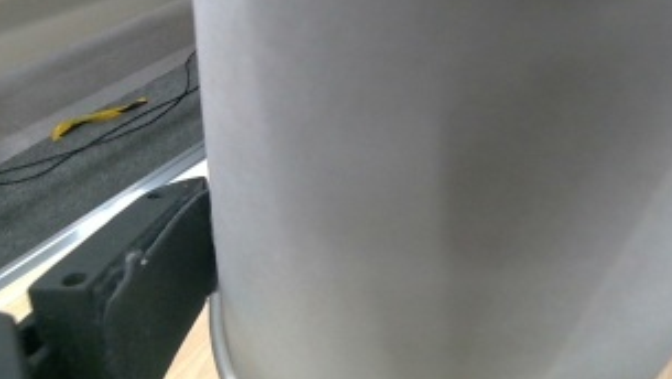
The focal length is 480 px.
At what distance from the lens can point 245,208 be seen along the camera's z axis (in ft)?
0.203

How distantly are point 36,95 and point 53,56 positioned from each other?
5.57 inches

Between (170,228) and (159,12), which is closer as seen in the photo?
(170,228)

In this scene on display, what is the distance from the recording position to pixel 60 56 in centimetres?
163.3

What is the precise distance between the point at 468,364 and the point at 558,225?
0.077 feet

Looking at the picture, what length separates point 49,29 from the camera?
1.352 metres

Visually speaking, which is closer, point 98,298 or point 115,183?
point 98,298

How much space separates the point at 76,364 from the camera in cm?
6.5

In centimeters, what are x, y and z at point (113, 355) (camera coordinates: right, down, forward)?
(-2.9, 2.2, 6.6)

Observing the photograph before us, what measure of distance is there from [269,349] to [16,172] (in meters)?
1.587

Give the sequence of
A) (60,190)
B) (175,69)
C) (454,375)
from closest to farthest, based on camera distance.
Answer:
1. (454,375)
2. (60,190)
3. (175,69)

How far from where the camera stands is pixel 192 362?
0.374 meters

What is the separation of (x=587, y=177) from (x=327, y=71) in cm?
2.7

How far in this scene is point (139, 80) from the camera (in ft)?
5.661

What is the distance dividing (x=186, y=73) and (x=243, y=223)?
1.831m

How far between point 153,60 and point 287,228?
1936mm

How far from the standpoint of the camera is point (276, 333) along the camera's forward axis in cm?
7.0

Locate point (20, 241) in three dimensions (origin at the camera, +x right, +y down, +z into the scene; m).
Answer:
(-0.777, 0.126, 1.245)

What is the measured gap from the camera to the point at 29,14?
129.4cm

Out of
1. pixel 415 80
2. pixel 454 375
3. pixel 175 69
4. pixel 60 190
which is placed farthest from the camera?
pixel 175 69

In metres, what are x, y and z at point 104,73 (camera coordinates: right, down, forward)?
(-0.814, -0.411, 1.728)

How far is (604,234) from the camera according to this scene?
0.159 feet

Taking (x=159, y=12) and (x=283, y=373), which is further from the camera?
(x=159, y=12)
